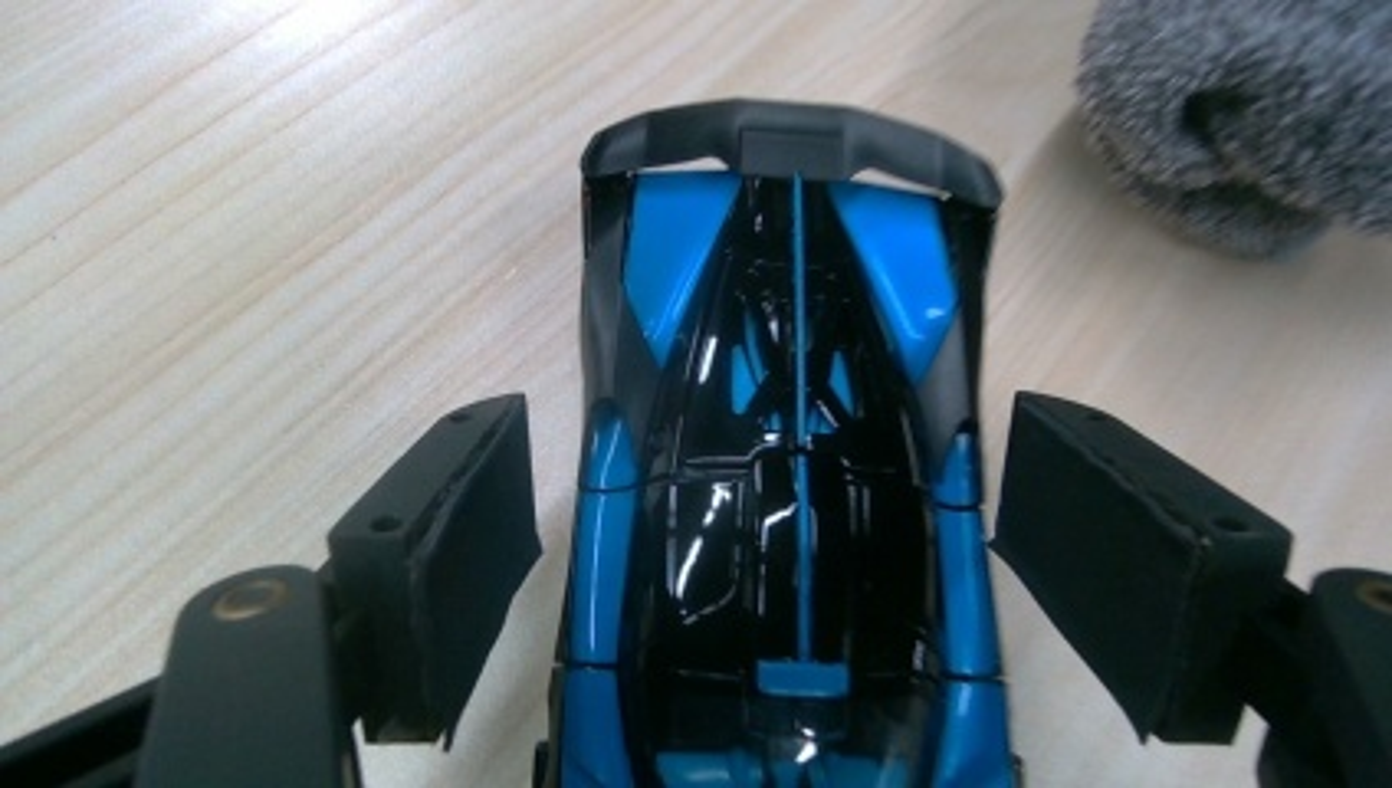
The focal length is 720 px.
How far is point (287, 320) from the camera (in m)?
0.135
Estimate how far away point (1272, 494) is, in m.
0.140
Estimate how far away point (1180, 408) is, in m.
0.144
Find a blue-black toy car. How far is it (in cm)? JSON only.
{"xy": [779, 661], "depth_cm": 9.2}
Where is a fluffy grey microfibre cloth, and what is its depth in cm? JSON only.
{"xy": [1236, 90], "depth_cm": 12.5}
